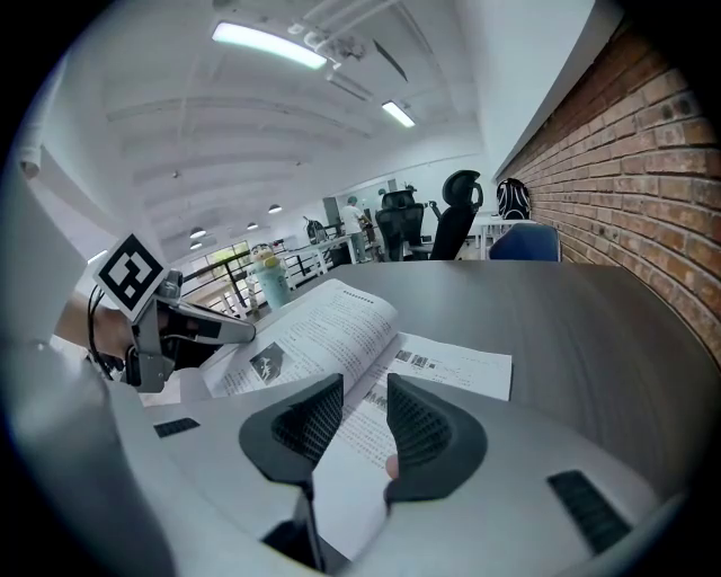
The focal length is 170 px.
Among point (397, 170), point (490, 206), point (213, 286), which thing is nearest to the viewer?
point (213, 286)

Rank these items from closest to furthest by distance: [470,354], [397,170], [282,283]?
1. [470,354]
2. [282,283]
3. [397,170]

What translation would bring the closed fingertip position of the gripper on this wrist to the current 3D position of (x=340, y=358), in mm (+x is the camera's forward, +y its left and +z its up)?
(89, 22, -28)

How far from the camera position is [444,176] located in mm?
3691

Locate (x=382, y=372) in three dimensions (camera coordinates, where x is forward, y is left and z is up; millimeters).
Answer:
(218, -24, -110)

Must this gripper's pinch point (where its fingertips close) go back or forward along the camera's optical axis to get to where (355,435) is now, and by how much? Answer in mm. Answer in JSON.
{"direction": "forward", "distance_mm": 40}

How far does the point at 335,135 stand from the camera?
140.94 inches

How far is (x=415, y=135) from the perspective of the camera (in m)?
3.449

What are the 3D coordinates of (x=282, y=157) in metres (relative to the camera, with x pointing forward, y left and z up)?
(3.826, 2.334, 3.800)

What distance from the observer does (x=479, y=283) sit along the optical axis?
0.394m

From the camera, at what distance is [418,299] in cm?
39.6

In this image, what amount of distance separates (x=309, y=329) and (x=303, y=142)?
5.369m

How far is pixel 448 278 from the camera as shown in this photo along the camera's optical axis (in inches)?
18.14

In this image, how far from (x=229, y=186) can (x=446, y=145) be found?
623.8cm

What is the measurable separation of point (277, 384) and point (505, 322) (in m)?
0.355

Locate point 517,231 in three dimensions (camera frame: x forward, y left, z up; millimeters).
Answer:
(767, -888, 348)

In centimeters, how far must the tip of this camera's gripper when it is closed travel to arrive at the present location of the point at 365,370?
12.5

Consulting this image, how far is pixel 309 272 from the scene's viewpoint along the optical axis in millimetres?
4210

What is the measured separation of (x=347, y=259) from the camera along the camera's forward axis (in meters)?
3.955

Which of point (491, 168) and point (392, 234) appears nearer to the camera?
point (392, 234)

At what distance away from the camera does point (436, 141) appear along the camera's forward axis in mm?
3298

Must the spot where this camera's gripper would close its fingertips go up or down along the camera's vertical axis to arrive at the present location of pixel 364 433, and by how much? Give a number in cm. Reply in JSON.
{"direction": "down", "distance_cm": 9.4}

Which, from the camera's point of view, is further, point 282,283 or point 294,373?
point 282,283

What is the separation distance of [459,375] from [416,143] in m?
5.358

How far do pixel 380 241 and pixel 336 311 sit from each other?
219.17 inches

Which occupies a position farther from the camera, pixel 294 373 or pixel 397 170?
pixel 397 170

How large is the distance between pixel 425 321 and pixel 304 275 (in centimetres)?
397.8
